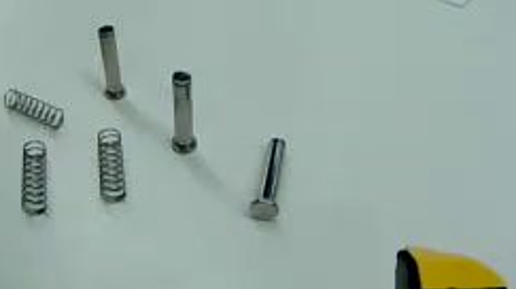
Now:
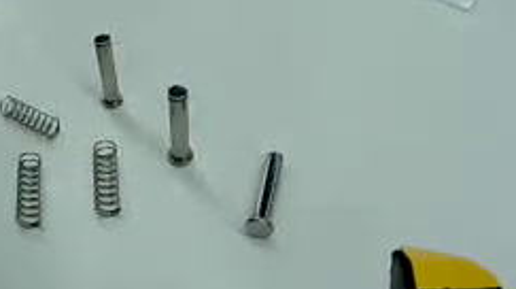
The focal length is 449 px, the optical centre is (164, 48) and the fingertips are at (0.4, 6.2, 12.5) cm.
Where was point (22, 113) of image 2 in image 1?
[26, 105]
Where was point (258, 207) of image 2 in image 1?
[262, 190]
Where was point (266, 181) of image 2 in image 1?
[269, 166]
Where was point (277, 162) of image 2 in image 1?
[279, 148]
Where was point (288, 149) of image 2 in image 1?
[290, 135]
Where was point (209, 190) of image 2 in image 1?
[212, 176]
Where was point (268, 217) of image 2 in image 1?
[273, 199]
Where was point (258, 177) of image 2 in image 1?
[261, 162]
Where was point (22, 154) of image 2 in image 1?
[27, 142]
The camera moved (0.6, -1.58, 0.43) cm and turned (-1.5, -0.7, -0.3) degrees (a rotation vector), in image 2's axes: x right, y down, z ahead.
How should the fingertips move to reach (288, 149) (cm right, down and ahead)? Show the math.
In image 1: (290, 135)
Lens distortion: small
With the camera's turn undone = (290, 135) rotated by (1.5, 0.7, 0.3) degrees = (295, 124)
Shift in y = 124 - 149 = -25 px
Pixels from centre = 124 - 48 = 76 px
Depth = (focal length · move down - pixels from centre · move ahead) / shift = (449 · (-1.58) - 76 · 0.43) / (-25) = (-709.42 - 32.68) / (-25) = -742.1 / (-25) = 29.7 cm
Right of the camera ≈ 8.6 cm
Down from the camera ≈ 7.0 cm
Offset = (right, down, depth) - fingertips = (8.6, 7.0, 29.7) - (0.4, 6.2, 12.5) = (8.2, 0.8, 17.2) cm
Between the fingers? no
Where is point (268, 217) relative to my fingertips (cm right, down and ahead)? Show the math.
In image 1: (273, 199)
Lens distortion: too large to triangulate
Estimated depth ≈ 24.3 cm
Right of the camera ≈ 6.0 cm
Down from the camera ≈ 9.8 cm
Offset = (right, down, depth) - fingertips = (6.0, 9.8, 24.3) - (0.4, 6.2, 12.5) = (5.6, 3.6, 11.8) cm
Between the fingers? no
